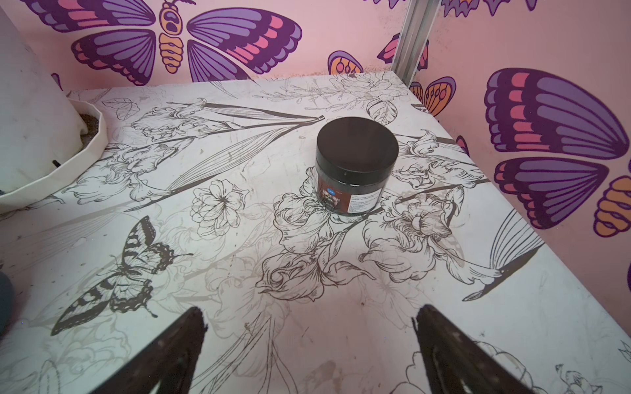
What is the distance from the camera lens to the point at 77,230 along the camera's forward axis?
19.2 cm

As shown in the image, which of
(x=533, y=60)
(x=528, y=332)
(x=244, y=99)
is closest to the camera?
(x=528, y=332)

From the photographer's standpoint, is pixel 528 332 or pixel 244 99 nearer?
pixel 528 332

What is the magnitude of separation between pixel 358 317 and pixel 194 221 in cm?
15.9

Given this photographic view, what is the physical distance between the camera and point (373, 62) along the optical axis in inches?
16.67

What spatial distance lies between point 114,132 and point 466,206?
0.417 metres

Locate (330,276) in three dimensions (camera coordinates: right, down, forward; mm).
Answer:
(17, 62, 179)

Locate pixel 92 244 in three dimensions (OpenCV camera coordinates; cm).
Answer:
(-18.2, 3.9, 18.6)

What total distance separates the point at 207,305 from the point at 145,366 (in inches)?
4.12

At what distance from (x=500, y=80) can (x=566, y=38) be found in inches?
2.46

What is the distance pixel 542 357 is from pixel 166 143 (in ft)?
1.265

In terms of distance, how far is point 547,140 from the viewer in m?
0.237

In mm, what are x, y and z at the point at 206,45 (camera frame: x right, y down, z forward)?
(-165, -221, 353)

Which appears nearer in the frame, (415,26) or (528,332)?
(528,332)

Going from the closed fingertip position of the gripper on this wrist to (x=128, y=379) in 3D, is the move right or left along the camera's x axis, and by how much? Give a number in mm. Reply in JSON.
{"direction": "left", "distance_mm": 50}

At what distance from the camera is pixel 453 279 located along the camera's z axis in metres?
0.182

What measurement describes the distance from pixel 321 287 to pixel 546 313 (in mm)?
173

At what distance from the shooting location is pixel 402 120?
32.2 centimetres

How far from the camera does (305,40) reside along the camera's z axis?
1.235 feet

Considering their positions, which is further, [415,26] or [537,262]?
[415,26]

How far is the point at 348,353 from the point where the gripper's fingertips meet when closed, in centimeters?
7.6

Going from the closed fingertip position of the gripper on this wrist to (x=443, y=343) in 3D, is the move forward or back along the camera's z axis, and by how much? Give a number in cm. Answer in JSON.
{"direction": "back", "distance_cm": 1.8}

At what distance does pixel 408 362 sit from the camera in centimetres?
14.7

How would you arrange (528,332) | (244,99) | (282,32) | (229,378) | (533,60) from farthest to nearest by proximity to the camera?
(282,32) → (244,99) → (533,60) → (528,332) → (229,378)

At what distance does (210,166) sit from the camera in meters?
0.247

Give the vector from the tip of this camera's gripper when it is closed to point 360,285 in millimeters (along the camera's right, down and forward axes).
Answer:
(40, 17, 81)

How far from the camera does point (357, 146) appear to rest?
0.188 metres
